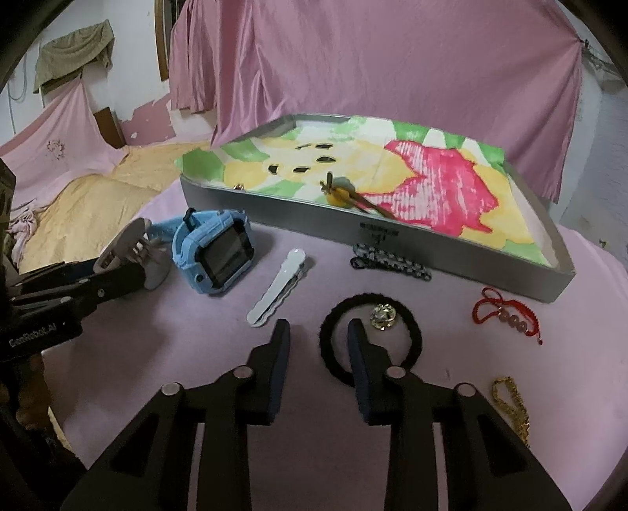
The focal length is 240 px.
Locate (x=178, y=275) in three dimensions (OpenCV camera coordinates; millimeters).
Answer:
(-100, 7, 154)

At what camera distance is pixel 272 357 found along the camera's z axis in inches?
3.27

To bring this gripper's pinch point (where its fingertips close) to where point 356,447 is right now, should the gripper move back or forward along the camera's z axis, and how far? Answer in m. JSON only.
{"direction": "back", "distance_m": 0.044}

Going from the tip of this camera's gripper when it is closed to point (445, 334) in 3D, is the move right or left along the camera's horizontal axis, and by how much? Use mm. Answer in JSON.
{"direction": "right", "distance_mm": 74}

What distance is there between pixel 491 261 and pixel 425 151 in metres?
0.22

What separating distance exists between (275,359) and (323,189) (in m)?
0.15

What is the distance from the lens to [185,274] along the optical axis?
0.12m

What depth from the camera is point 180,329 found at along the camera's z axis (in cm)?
12.6

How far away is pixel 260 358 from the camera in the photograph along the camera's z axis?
0.08 meters

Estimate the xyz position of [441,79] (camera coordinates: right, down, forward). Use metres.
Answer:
(0.462, -0.682, 0.597)

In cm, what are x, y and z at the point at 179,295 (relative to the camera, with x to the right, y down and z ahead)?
(-9.2, 2.0, 14.3)

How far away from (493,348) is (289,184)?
0.22 meters

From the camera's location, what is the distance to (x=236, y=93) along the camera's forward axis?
0.80 m

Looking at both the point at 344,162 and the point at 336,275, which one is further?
the point at 344,162

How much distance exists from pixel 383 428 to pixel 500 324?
0.336 feet

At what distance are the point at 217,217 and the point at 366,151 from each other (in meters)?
0.23

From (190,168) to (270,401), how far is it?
21.4cm

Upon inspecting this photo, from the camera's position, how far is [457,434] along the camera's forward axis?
0.05 m

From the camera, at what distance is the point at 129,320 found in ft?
0.42

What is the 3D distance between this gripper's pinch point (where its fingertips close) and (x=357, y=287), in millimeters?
38

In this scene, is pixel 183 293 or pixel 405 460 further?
pixel 183 293

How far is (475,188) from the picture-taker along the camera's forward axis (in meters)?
0.23

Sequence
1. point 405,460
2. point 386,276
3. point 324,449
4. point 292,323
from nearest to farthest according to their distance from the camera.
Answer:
point 405,460 < point 324,449 < point 292,323 < point 386,276

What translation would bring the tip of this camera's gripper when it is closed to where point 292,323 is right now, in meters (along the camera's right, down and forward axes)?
(-0.014, -0.004, 0.002)

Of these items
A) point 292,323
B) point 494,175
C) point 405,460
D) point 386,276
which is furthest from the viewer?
point 494,175

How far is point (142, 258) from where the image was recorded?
0.14 meters

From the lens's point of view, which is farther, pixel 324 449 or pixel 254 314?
pixel 254 314
